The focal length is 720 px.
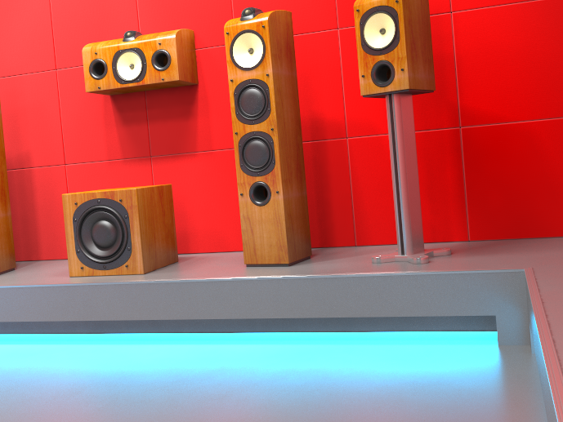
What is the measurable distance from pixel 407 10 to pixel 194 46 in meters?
1.20

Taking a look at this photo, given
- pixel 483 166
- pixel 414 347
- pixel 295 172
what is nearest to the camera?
pixel 414 347

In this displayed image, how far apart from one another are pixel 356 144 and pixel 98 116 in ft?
4.41

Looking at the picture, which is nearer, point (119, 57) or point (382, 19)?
point (382, 19)

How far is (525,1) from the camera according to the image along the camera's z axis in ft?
10.1

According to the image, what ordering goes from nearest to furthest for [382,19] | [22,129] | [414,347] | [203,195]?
[414,347] → [382,19] → [203,195] → [22,129]

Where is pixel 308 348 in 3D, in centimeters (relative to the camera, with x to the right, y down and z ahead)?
(9, 49, 260)

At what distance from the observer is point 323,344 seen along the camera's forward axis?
104 inches

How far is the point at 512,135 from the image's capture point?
313 cm

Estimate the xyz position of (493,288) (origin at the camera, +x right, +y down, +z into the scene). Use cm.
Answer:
(70, 26, 244)

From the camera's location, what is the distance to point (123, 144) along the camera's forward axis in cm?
365

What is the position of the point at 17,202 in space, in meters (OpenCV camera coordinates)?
(-1.43, -0.04, 3.86)

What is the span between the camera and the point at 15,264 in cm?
352

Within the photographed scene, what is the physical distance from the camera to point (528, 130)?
311 centimetres

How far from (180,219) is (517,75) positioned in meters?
1.70

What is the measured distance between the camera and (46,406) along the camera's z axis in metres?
2.16

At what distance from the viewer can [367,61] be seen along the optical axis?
2743mm

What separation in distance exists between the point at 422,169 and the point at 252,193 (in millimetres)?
813

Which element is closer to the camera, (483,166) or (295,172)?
(295,172)

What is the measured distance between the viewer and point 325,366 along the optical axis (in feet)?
7.70

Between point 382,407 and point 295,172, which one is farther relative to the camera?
point 295,172

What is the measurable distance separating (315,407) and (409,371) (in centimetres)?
39

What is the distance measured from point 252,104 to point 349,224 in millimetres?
806
